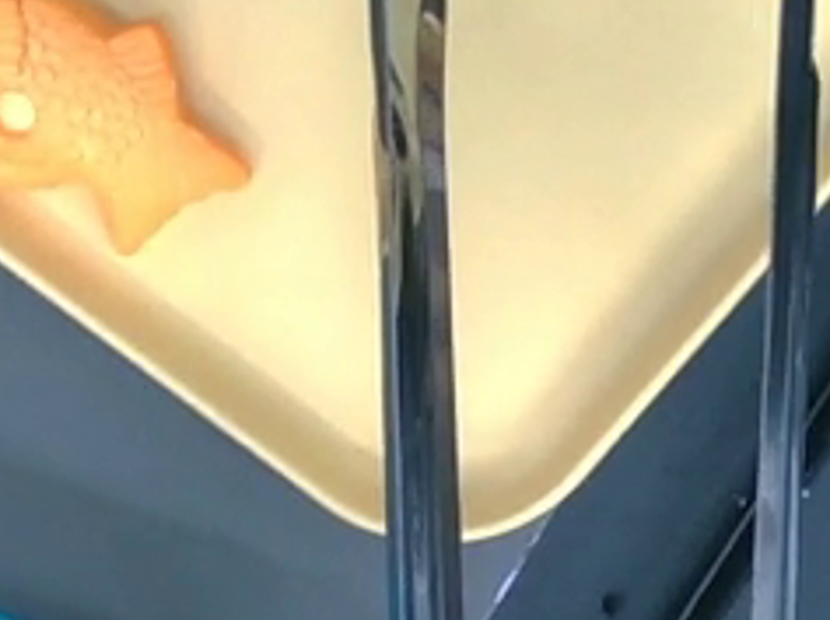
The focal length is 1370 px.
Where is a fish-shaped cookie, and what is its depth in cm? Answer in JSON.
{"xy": [15, 71], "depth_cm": 22.5}
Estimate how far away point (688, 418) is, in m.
0.284
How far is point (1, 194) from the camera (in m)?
0.245
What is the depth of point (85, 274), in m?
0.249
